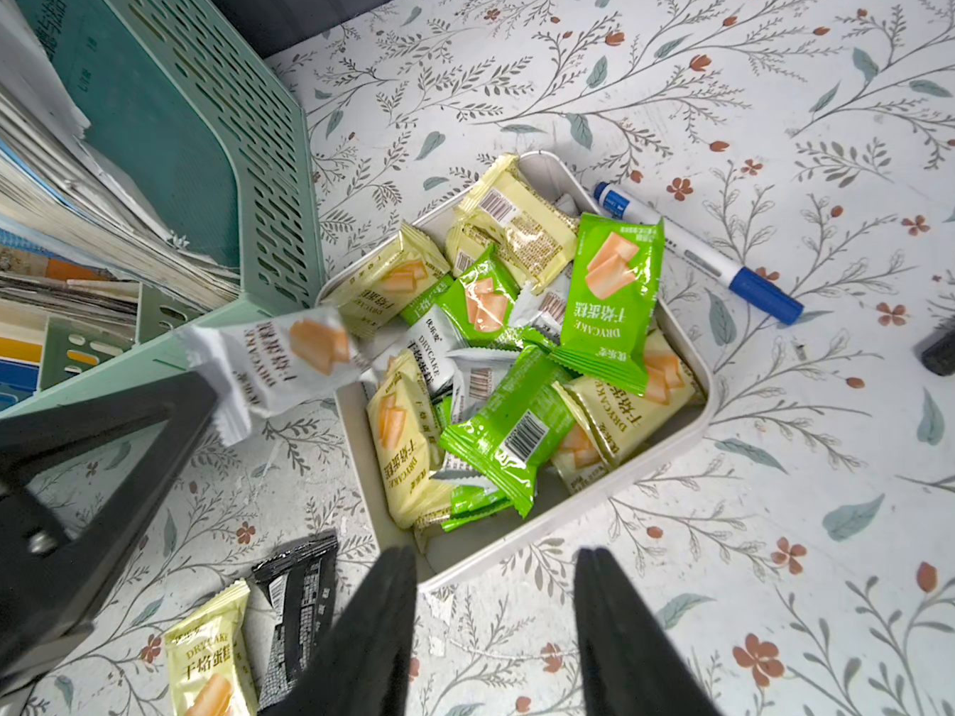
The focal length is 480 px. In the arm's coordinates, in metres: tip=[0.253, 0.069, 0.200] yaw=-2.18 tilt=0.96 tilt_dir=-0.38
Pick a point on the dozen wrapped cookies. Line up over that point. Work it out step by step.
Dozen wrapped cookies: pixel (613, 288)
Spot straight below the gripper: (609, 562)
Offset right in the picture ≈ 0.020 m
Offset up in the picture ≈ 0.118 m
Picture right, in the arm's axes = (cos(yaw), sin(yaw)) = (cos(-2.18), sin(-2.18)) = (-0.572, -0.820)
Picture up, in the arm's axes = (-sin(yaw), cos(yaw)) = (0.820, -0.572)
Move = offset right * picture right + offset up * picture up = 0.020 * (-0.572, -0.820) + 0.118 * (0.820, -0.572) = (0.085, -0.084) m
Goal = tip + move = (0.253, 0.069) + (0.085, -0.084) = (0.338, -0.015) m
Distance to move = sqrt(0.085^2 + (-0.084)^2) = 0.120 m
Lined up to begin with (within 0.02 m)? 0.120 >= 0.02, so no
